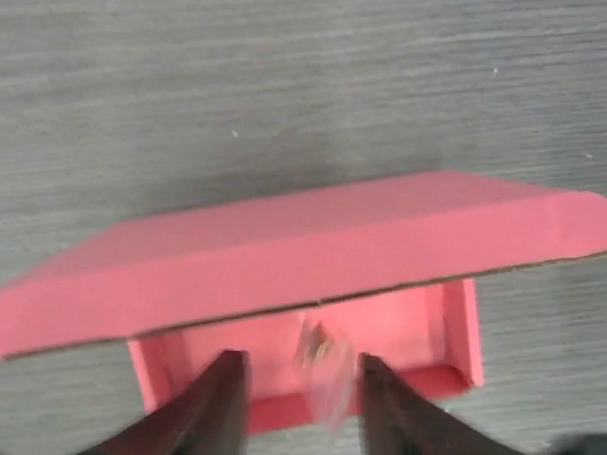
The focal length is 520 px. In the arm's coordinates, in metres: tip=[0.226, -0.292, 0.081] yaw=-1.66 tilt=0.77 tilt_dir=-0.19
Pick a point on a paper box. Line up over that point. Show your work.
Paper box: at (382, 257)
Where the gripper would land: (287, 333)
Error right in the image ≈ 0.009 m
Error up in the image ≈ 0.033 m
Image right, in the arm's axes = (cos(yaw), sin(yaw)) = (cos(-1.66), sin(-1.66)) = (-0.089, -0.996)
Image up, in the arm's axes = (-sin(yaw), cos(yaw)) = (0.996, -0.089)
Move = error right * image right + error up * image up = 0.009 * (-0.089, -0.996) + 0.033 * (0.996, -0.089) = (0.032, -0.012) m
New position = tip + move = (0.226, -0.292) + (0.032, -0.012) = (0.258, -0.304) m
Length of the move = sqrt(0.032^2 + (-0.012)^2) = 0.034 m
Lined up before moving (within 0.02 m)? 0.034 >= 0.02, so no
